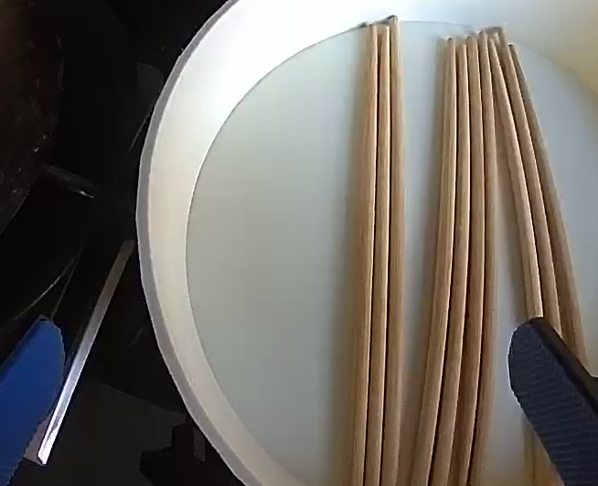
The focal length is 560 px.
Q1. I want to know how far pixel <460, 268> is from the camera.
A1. Maybe 0.246m.

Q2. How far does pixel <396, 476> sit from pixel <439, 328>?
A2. Approximately 0.066m.

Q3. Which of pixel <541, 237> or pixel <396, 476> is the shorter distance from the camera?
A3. That would be pixel <396, 476>.

